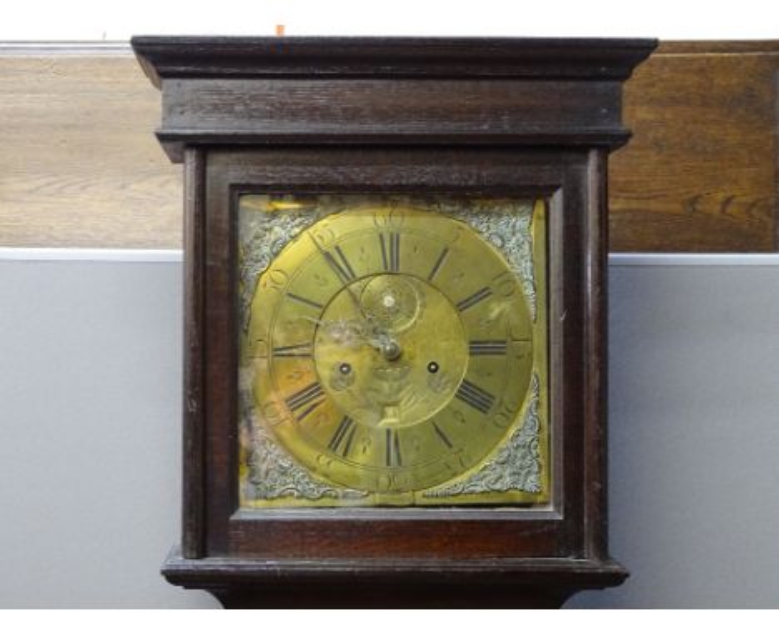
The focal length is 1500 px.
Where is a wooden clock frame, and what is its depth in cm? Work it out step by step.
Position in the image: (393, 152)
Endpoints: (393, 42), (398, 601)
Apparent size = √((398 - 393)² + (601 - 42)²) = 559 px
Actual size ≈ 52.5 cm
Distance = focal length × actual size / apparent size = 1500 × 52.5 / 559 = 140.9 cm
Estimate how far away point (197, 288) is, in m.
1.400
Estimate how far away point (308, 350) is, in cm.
142.2
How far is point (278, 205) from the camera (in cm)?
142.0
